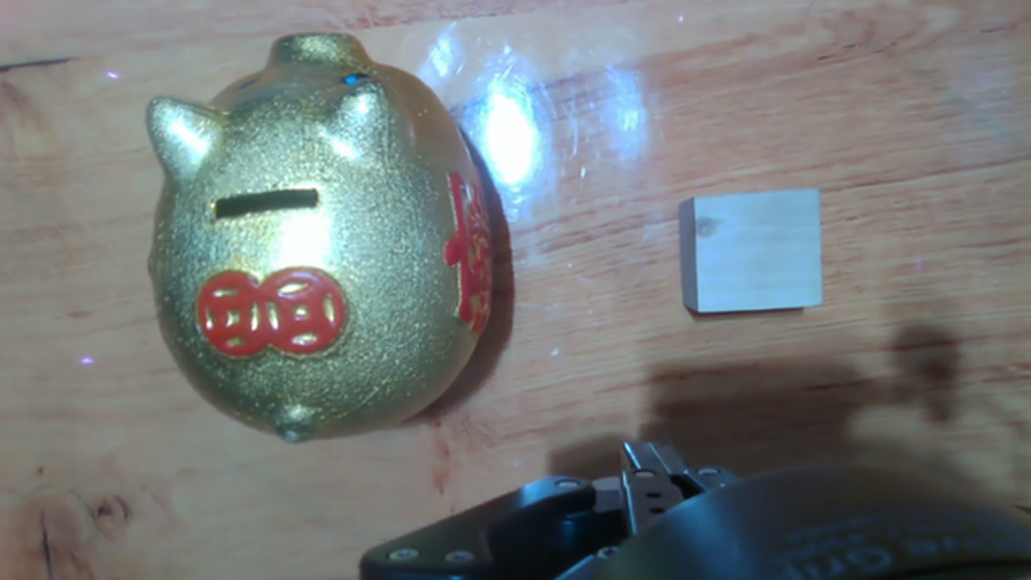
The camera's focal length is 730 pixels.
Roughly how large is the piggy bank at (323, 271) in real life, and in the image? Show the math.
Actual size ≈ 15.7 cm
Edge pixels: (284, 37), (350, 433)
Size in pixels = √((350 - 284)² + (433 - 37)²) = 401 px
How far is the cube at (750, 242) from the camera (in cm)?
30.5
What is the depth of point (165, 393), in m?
0.376
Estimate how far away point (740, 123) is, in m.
0.346
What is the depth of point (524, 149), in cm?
35.4
